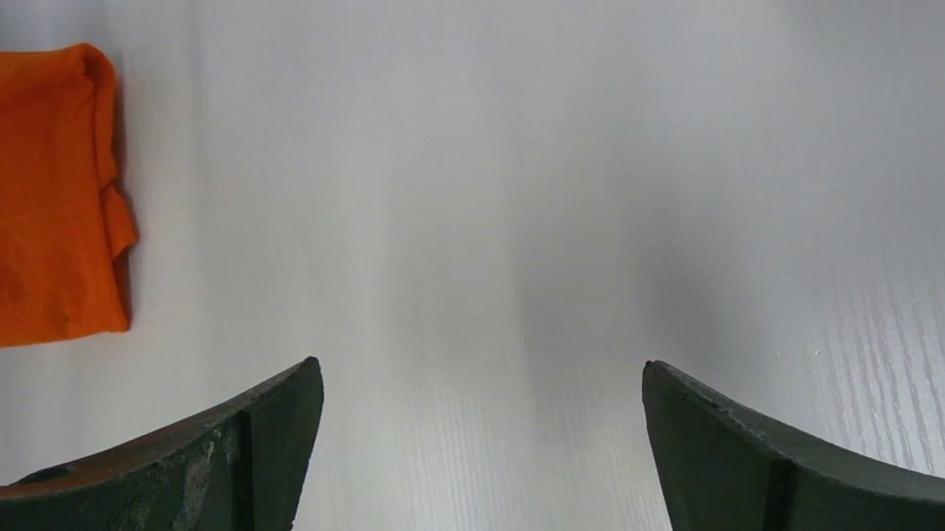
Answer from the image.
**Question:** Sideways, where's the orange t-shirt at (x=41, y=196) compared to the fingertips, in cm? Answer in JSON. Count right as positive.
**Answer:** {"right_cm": -32.2}

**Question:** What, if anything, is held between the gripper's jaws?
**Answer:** The gripper isn't holding anything.

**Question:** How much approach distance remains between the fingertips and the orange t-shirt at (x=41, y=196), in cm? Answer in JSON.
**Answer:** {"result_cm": 22.1}

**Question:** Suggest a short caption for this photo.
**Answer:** Open gripper near a folded orange cloth

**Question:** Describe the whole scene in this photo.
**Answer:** A smooth, pale grey surface fills most of the view, with soft reflections across it. A folded orange cloth lies at the left edge, partly cut off by the frame. Two dark gripper fingers reach in from the lower corners, with empty space between them.

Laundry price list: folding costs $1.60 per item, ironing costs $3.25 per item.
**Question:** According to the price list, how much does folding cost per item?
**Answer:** $1.60 per item

